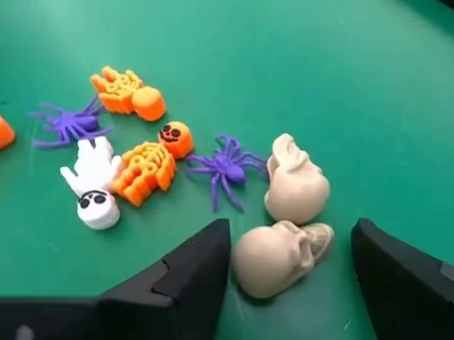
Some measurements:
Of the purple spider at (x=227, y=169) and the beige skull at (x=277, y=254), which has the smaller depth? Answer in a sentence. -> Of the purple spider at (x=227, y=169) and the beige skull at (x=277, y=254), the one in front from the camera's view is the beige skull.
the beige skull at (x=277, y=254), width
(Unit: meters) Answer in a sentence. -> The beige skull at (x=277, y=254) has a width of 0.019m.
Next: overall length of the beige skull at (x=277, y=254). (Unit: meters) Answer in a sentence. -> The true length of the beige skull at (x=277, y=254), not its pixel size, is 0.033m.
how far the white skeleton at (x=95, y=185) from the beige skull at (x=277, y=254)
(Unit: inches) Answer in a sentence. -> The vector from the white skeleton at (x=95, y=185) to the beige skull at (x=277, y=254) has a length of 2.7in.
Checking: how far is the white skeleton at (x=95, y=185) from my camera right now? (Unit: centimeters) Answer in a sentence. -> The z-distance from the camera to the white skeleton at (x=95, y=185) is 11.0cm.
